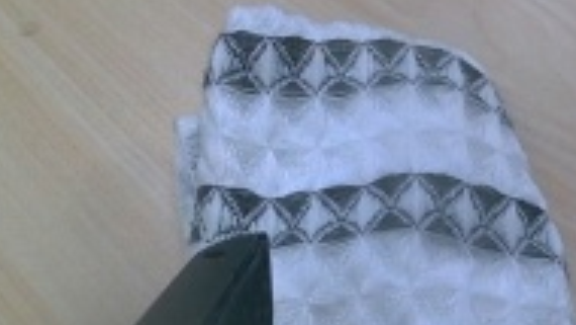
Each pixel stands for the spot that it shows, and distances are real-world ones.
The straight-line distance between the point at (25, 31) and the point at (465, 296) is 15.6 cm.
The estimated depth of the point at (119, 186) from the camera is 17.2 cm.
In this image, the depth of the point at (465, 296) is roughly 11.7 cm.
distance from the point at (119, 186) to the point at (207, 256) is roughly 8.8 cm
